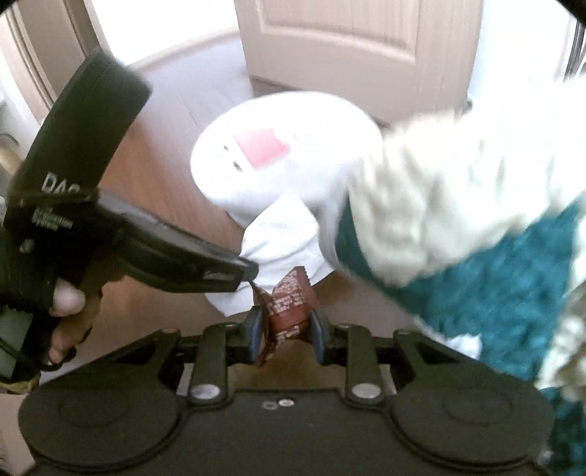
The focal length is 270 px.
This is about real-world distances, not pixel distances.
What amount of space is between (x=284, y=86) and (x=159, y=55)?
141.2 cm

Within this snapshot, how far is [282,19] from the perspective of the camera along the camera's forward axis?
588 mm

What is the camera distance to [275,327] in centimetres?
12.9

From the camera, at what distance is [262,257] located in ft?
0.785

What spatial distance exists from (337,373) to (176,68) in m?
1.557

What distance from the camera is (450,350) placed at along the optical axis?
0.074 m

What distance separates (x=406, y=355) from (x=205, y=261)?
0.095 meters

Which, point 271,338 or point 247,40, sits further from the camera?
point 247,40

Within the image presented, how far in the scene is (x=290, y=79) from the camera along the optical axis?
30.08 inches

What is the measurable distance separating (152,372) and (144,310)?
0.461m

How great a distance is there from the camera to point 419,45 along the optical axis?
1.323 ft

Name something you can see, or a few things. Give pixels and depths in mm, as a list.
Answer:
- tissue [278, 234]: 244 mm
- dark red snack wrapper [291, 300]: 139 mm
- door [358, 37]: 492 mm

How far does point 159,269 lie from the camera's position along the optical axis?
106mm

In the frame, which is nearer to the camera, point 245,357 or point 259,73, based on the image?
point 245,357

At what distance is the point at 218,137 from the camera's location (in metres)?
0.392

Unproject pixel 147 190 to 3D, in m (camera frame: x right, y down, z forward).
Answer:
(-0.357, -0.149, 0.614)

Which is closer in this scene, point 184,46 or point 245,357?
point 245,357

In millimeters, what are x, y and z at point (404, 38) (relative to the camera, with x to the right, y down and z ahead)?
(248, -452, 414)
